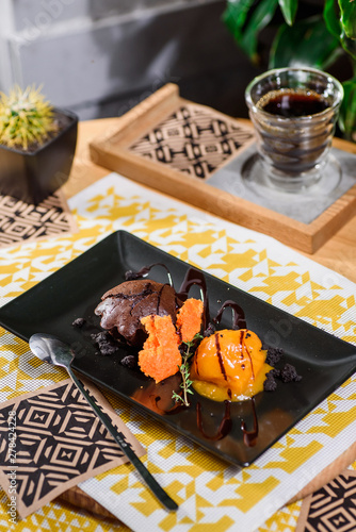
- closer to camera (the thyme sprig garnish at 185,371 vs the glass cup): the thyme sprig garnish
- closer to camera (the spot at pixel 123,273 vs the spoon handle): the spoon handle
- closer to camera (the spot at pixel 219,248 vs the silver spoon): the silver spoon
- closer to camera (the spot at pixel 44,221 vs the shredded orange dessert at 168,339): the shredded orange dessert at 168,339
